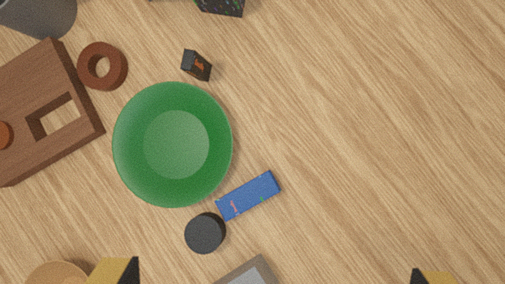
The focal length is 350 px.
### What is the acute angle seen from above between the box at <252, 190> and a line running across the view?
30 deg

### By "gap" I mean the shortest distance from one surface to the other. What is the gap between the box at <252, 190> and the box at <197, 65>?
5.4 inches

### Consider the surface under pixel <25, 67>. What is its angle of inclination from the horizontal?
0 deg

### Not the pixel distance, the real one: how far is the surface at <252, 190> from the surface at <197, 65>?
6.4 inches

